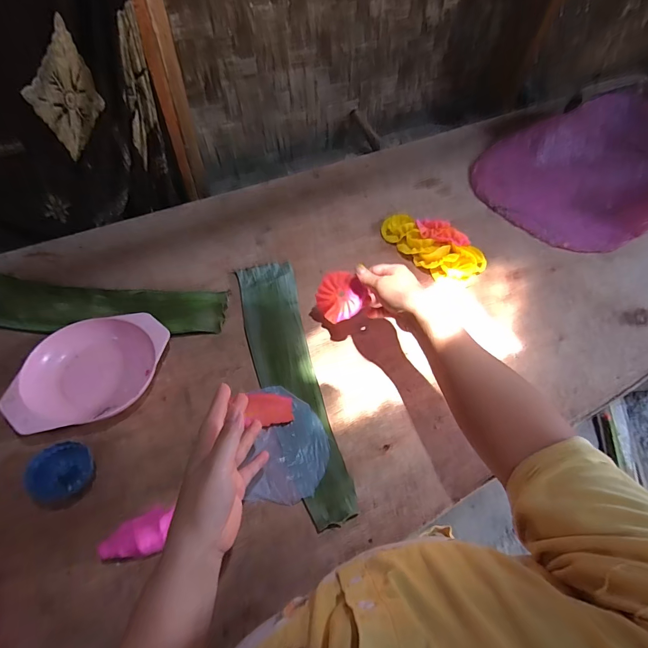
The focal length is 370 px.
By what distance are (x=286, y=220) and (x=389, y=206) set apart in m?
0.20

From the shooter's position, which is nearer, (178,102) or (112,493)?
(112,493)

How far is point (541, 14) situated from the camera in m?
0.89

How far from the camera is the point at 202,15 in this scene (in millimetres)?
673

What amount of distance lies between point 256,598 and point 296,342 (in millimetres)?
305

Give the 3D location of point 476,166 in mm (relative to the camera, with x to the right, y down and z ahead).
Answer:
(320, -322, 802)

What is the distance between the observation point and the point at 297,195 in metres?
0.71

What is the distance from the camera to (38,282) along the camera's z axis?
21.83 inches

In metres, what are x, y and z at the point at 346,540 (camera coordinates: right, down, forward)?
(0.024, 0.231, 0.368)

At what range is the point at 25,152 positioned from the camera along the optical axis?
554mm

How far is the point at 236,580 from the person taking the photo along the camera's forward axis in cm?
34.2

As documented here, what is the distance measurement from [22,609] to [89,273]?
1.398 ft

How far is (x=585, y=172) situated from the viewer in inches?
29.73

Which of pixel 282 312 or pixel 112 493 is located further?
pixel 282 312

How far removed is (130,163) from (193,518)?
0.57 metres

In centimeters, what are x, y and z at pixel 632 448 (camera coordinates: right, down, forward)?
(120.8, 49.6, 136.5)

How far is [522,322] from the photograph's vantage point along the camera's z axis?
56.5 cm

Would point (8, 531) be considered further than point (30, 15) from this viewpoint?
No

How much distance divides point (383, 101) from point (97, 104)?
2.143 feet

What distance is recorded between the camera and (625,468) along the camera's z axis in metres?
1.34

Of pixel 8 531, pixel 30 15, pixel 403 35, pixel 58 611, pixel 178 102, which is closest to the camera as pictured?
pixel 58 611

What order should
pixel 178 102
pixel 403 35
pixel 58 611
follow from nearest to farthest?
1. pixel 58 611
2. pixel 178 102
3. pixel 403 35

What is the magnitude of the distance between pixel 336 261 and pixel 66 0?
17.45 inches
